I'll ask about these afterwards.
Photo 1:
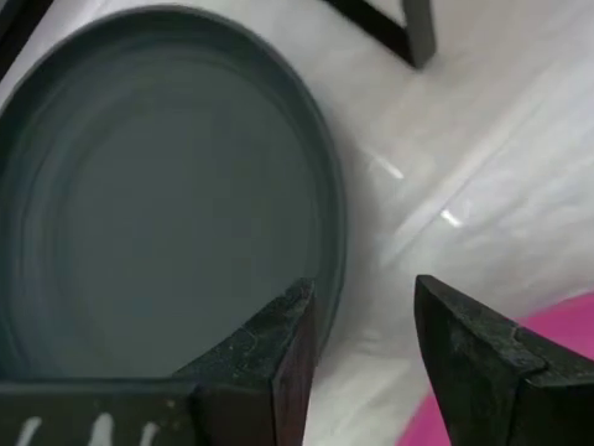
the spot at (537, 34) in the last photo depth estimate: 145 mm.
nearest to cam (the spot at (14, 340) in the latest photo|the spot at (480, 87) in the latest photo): The spot at (480, 87) in the latest photo.
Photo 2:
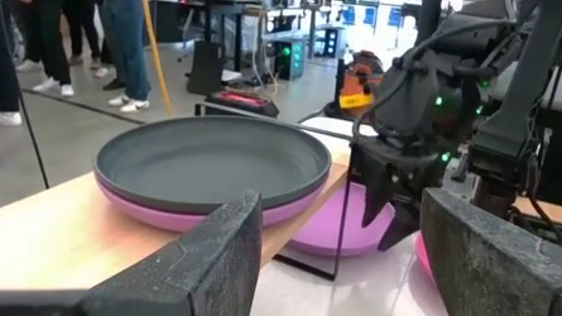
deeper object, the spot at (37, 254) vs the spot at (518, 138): The spot at (518, 138).
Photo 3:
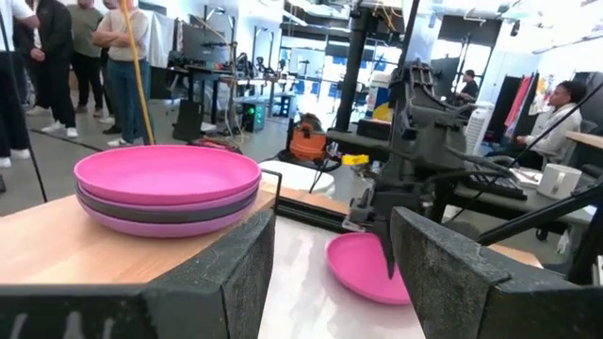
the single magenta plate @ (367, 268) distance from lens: 556 mm.
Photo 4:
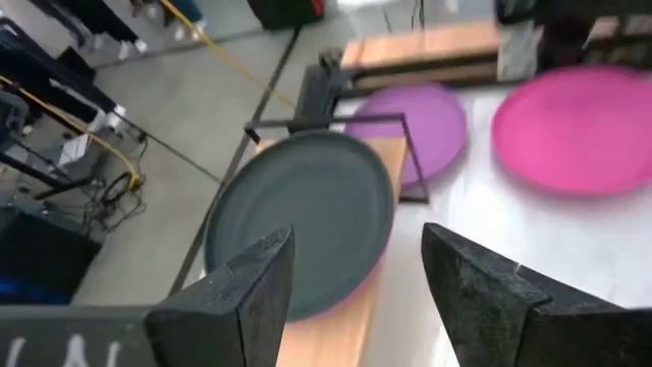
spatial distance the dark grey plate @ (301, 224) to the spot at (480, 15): 599 mm.
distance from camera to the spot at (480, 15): 647 mm.
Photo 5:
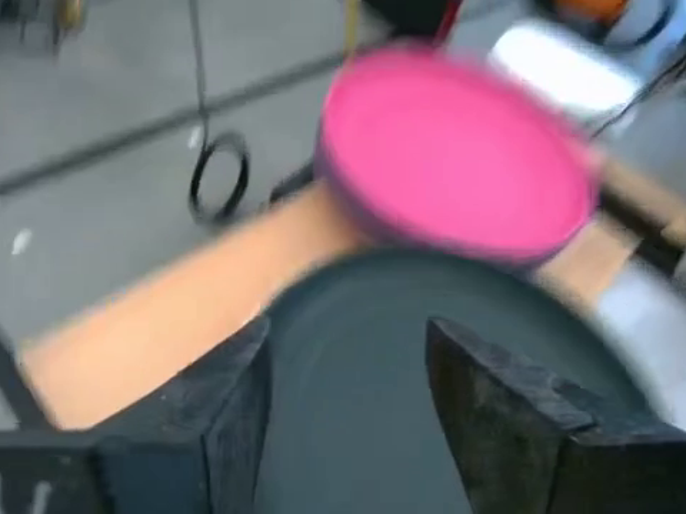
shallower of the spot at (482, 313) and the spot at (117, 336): The spot at (117, 336).
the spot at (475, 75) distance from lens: 380 mm.
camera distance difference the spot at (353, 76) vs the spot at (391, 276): 81 mm.
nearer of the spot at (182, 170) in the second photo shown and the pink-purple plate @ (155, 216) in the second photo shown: The pink-purple plate @ (155, 216) in the second photo shown.
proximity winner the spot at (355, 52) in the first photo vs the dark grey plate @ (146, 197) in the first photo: The spot at (355, 52) in the first photo.
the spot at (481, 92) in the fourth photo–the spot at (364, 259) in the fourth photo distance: 385 mm.
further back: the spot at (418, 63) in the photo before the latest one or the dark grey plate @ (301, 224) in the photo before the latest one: The spot at (418, 63) in the photo before the latest one.
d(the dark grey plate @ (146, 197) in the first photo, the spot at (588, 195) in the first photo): 196 mm.
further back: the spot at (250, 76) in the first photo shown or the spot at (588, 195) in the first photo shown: The spot at (250, 76) in the first photo shown.
